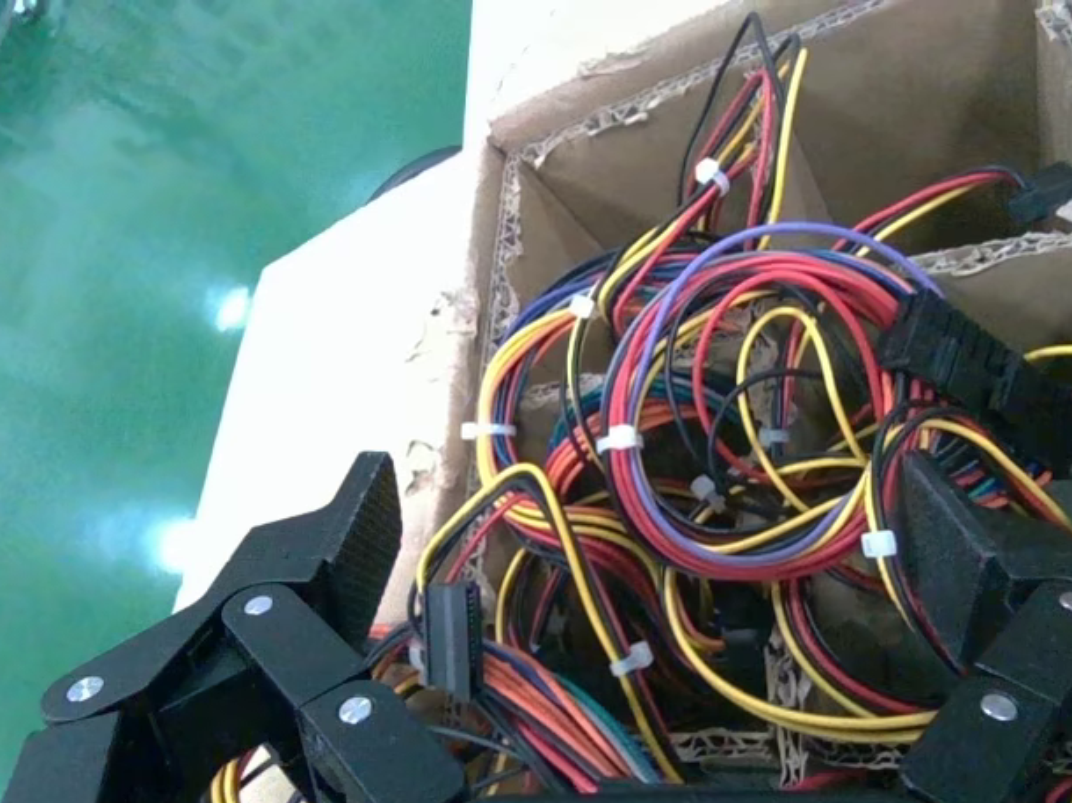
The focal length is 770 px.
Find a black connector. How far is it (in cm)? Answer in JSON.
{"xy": [937, 347], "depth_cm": 14.7}
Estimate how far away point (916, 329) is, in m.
0.147
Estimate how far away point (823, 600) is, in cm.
16.6
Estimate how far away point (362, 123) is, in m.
2.038
